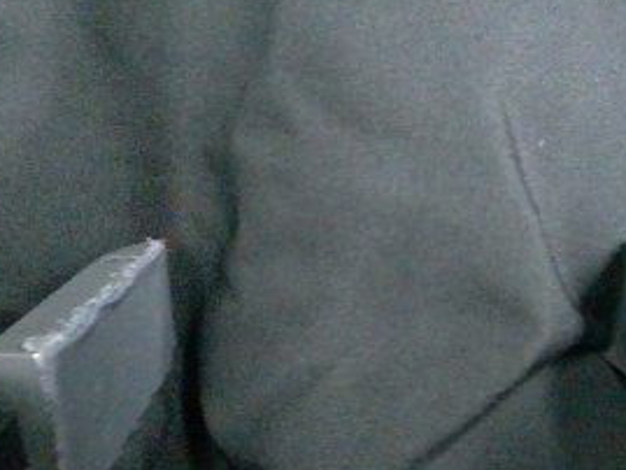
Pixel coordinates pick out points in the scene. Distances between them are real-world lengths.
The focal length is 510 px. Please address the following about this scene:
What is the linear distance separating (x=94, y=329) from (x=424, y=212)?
0.189 feet

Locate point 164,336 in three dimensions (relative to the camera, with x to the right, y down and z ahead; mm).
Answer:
(-26, 18, 90)

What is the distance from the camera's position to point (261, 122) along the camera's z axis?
0.097 metres

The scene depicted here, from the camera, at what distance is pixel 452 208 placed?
9.3 cm

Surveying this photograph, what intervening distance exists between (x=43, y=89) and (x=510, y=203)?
9.1cm

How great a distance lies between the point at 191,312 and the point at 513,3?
94mm

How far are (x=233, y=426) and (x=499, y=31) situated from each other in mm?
95

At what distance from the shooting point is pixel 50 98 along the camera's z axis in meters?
0.097

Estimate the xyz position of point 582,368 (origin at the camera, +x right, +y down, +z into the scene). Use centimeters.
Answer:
(5.2, 2.6, 9.4)

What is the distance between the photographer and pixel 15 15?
9.8cm

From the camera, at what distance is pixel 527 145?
0.097m

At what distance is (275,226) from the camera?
0.308ft

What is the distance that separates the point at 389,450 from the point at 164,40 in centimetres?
8.7

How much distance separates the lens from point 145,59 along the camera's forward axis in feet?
0.327

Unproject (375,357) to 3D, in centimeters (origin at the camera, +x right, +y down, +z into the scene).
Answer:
(1.1, 2.2, 9.0)

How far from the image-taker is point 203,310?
95mm

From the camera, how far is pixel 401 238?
93 mm
